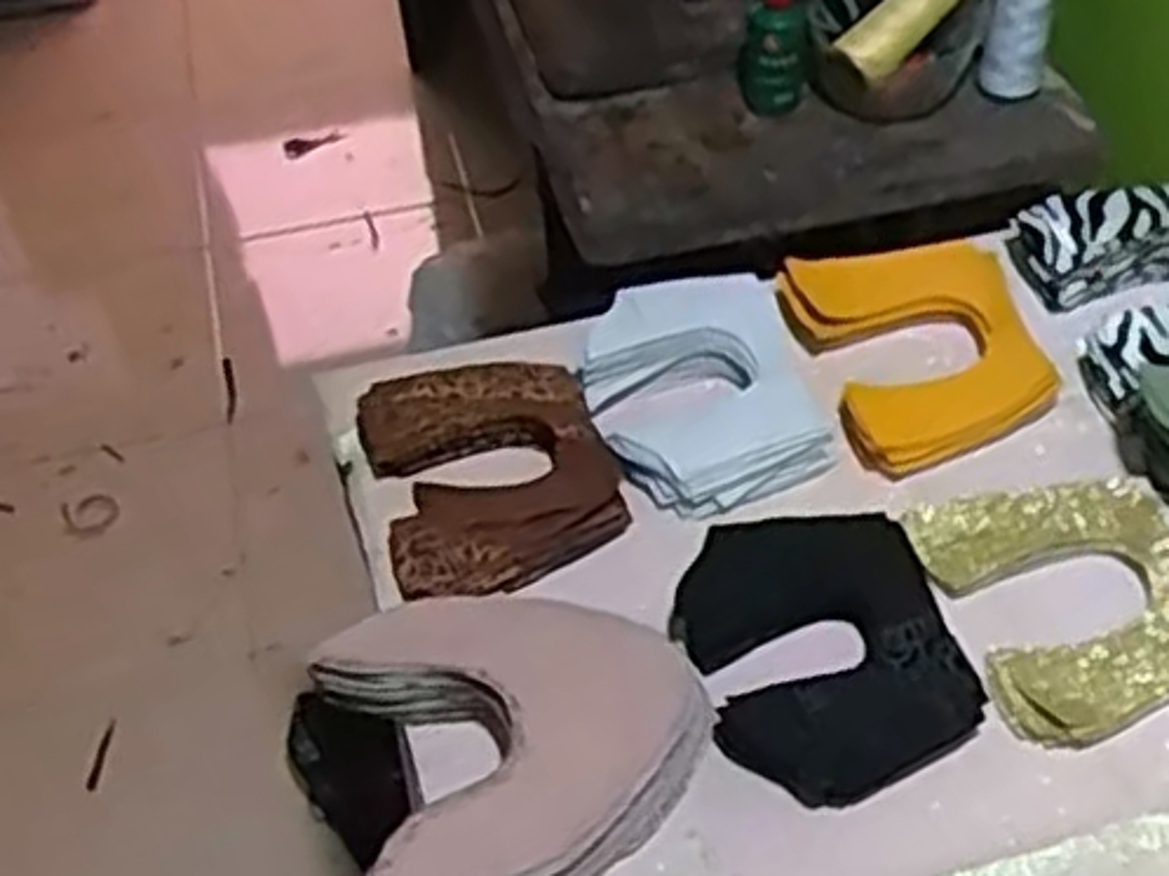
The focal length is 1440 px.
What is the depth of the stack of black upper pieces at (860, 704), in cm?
73.5
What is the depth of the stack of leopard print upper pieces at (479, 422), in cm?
82.4
